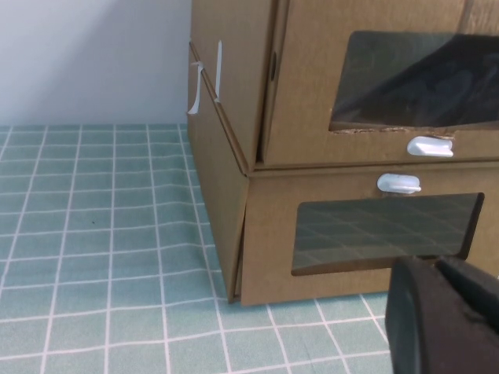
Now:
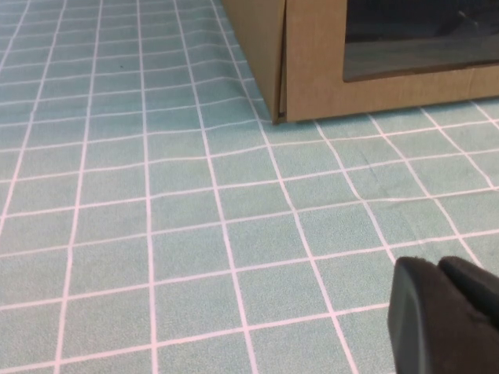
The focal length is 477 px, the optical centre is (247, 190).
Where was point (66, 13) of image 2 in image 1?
[44, 152]
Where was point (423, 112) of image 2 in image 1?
[361, 298]
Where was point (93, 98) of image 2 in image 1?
[62, 261]
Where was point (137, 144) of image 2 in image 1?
[100, 321]
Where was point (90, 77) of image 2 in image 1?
[62, 234]
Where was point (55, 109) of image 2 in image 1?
[25, 273]
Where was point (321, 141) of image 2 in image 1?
[269, 328]
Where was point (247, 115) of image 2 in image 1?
[206, 290]
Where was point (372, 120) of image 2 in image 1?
[316, 304]
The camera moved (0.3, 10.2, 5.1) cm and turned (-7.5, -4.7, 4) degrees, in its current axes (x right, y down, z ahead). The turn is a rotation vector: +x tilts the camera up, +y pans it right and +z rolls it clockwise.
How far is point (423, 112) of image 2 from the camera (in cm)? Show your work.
In image 1: (361, 298)
Lens distortion: small
Corrected for the turn = (361, 298) rotated by (7.5, 4.7, -4) degrees = (406, 226)
Shift in y = 226 - 112 = 114 px
Pixels from centre = 226 - 190 = 36 px
Depth = (focal length × move down - pixels from centre × move ahead) / shift = (477 × 10.2 - 36 × 5.1) / 114 = (4865.4 - 183.6) / 114 = 4681.8 / 114 = 41.1 cm
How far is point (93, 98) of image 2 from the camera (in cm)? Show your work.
In image 1: (62, 261)
Lens distortion: small
Corrected for the turn = (62, 261) rotated by (7.5, 4.7, -4) degrees = (111, 208)
Shift in y = 208 - 98 = 110 px
Pixels from centre = 208 - 190 = 18 px
Depth = (focal length × move down - pixels from centre × move ahead) / shift = (477 × 10.2 - 18 × 5.1) / 110 = (4865.4 - 91.8) / 110 = 4773.6 / 110 = 43.4 cm
